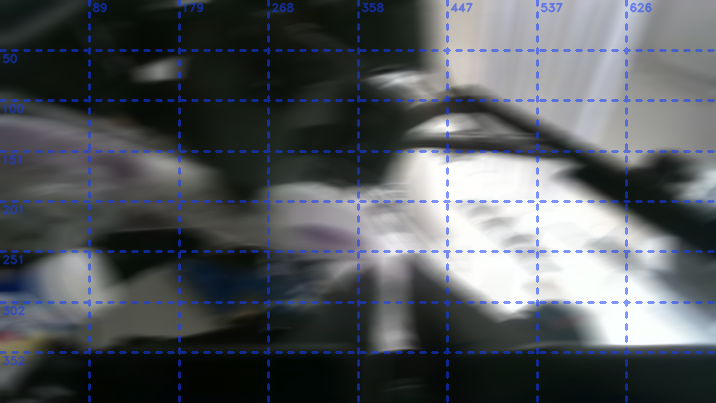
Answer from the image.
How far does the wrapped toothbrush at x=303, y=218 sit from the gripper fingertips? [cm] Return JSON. {"answer_cm": 3.2}
